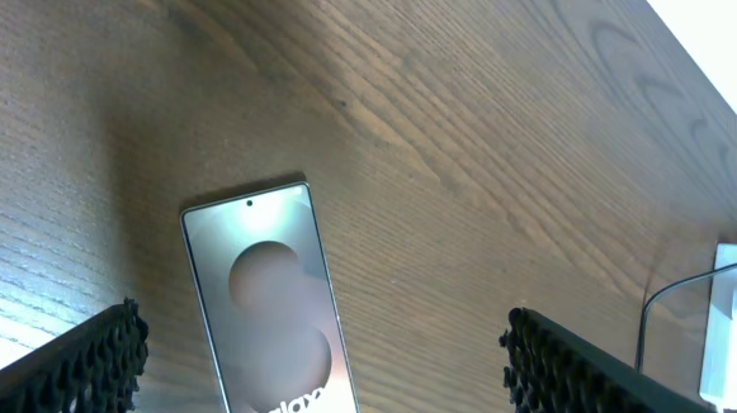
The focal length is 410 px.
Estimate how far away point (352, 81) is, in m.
0.287
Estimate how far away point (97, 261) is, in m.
0.206
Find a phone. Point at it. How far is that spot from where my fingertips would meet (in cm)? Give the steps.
Where the fingertips would meet: pixel (329, 331), depth ≈ 9.5 cm
Phone: pixel (261, 280), depth ≈ 23.8 cm
Ahead = object depth − fingertip depth = 23.8 − 9.5 = 14.3 cm
Right of the fingertips ≈ -4.1 cm
Down from the fingertips ≈ 2.1 cm
Straight-line distance = √(ahead² + right² + down²) = √(14.3² + (-4.1)² + 2.1²) = 15.0 cm
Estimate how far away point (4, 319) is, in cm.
18.7
